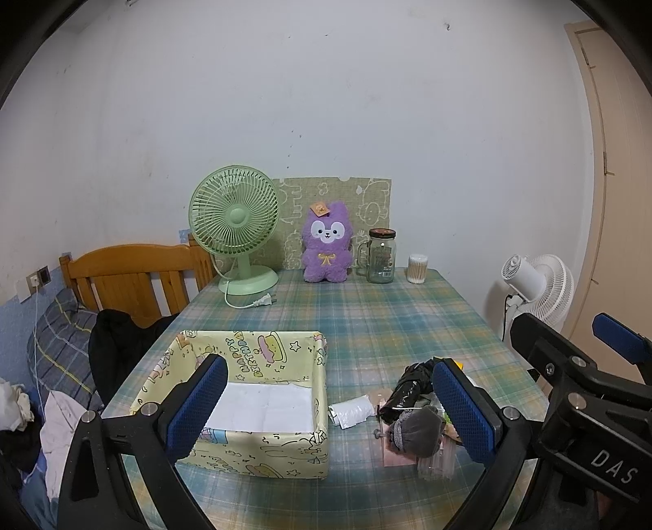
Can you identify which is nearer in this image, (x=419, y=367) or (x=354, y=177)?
(x=419, y=367)

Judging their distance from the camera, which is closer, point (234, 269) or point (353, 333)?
point (353, 333)

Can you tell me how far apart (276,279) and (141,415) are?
64.7 centimetres

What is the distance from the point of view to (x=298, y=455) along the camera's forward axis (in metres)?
0.180

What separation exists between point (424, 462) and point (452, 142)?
2.654 ft

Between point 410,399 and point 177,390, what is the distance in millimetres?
259

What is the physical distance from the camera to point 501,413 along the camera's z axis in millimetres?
63

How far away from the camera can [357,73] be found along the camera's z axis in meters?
0.534

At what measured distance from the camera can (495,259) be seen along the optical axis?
2.543ft

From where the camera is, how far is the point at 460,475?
0.631ft

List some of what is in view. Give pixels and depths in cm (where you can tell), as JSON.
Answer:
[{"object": "green desk fan", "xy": [236, 228], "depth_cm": 51.7}, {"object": "glass jar", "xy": [382, 255]}, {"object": "purple plush", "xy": [326, 247], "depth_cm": 65.6}, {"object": "wooden chair", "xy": [130, 277], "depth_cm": 75.0}, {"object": "cotton-swab tub", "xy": [417, 268], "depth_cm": 65.9}, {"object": "yellow cartoon-print box", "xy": [252, 391], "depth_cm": 31.6}]

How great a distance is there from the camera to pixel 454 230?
2.416 feet

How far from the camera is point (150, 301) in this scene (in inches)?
31.39

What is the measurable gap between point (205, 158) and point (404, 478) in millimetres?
863

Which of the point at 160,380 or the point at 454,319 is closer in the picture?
the point at 160,380

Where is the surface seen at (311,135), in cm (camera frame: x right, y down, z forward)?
(-4.8, -42.6, 62.1)

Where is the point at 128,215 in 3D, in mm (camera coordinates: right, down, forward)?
(-731, -257, 675)

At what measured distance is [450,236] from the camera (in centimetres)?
74.5
